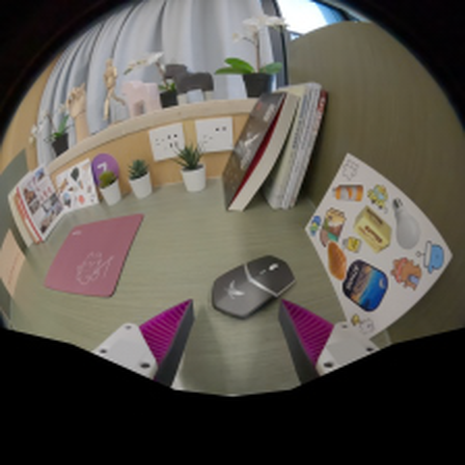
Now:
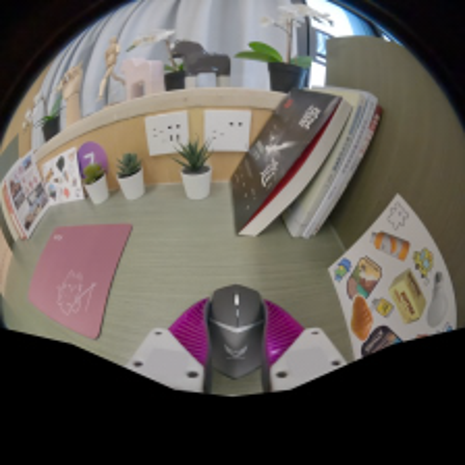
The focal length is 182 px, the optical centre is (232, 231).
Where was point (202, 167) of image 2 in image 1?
[197, 164]
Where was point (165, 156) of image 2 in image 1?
[167, 160]
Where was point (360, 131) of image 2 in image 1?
[309, 114]
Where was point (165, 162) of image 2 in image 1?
[167, 166]
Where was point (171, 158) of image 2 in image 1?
[172, 161]
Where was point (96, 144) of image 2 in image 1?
[108, 155]
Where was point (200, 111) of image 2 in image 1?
[192, 121]
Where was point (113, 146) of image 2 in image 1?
[123, 155]
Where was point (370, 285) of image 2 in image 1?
[338, 229]
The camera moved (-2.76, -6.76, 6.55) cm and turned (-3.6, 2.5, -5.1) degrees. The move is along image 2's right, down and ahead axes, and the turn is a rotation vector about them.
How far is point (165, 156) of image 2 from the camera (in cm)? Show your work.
Same point in image 1: (167, 160)
Lens distortion: too large to triangulate
Estimated depth ≈ 34.7 cm
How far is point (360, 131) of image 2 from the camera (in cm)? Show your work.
Same point in image 1: (309, 114)
Lens distortion: too large to triangulate
Estimated depth ≈ 15.6 cm
